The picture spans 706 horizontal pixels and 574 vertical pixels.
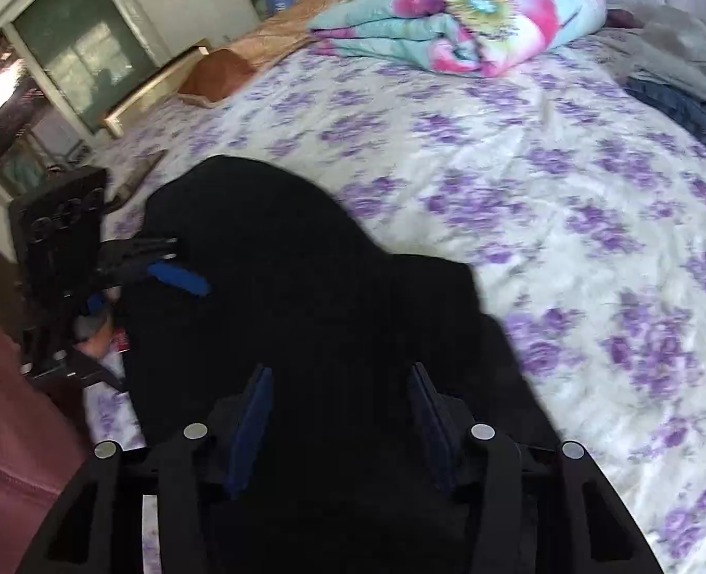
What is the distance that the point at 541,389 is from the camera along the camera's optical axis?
0.14 meters

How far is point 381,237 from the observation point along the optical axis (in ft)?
0.78

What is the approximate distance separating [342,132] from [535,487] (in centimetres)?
34.1

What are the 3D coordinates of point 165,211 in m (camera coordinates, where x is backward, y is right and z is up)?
(-0.301, -0.204, 0.083)

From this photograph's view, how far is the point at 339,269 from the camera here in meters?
0.21

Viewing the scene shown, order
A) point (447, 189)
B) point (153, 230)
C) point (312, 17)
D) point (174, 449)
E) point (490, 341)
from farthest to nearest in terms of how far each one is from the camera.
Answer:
point (312, 17) > point (153, 230) > point (447, 189) > point (490, 341) > point (174, 449)

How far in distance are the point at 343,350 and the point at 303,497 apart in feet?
0.29

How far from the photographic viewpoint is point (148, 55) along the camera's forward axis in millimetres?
1033

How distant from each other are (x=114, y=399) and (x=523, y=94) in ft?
1.73

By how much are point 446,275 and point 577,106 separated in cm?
28.4

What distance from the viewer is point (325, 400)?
0.17 m

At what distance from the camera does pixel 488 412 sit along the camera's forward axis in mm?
138

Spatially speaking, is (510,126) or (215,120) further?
(215,120)

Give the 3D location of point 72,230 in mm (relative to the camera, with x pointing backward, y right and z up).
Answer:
(-160, -199, 41)

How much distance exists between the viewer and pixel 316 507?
13.7cm

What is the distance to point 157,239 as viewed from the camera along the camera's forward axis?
0.810ft

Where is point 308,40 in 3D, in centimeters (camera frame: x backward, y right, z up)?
(-55.0, -9.1, 54.3)

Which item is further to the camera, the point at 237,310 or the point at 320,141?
the point at 320,141

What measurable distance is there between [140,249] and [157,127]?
622 mm

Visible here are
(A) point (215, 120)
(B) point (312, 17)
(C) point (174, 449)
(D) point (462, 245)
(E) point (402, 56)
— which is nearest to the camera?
(C) point (174, 449)

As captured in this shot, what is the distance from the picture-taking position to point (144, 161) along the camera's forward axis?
1.615ft

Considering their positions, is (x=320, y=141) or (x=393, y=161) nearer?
(x=393, y=161)
